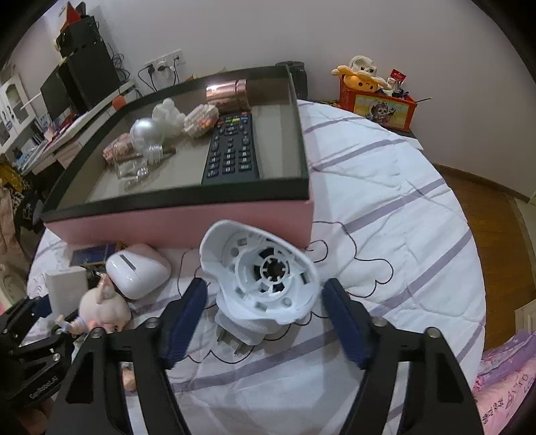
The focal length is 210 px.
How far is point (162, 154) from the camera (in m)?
0.198
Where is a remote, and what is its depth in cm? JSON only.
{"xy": [231, 160], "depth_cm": 15.7}
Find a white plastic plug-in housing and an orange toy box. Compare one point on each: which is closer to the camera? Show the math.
White plastic plug-in housing: pixel (268, 283), depth ~ 9.8 cm
Orange toy box: pixel (391, 112), depth ~ 64.6 cm
Depths: 9.8 < 64.6
Closer: white plastic plug-in housing
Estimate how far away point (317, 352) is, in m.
0.097
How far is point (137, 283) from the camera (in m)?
0.114
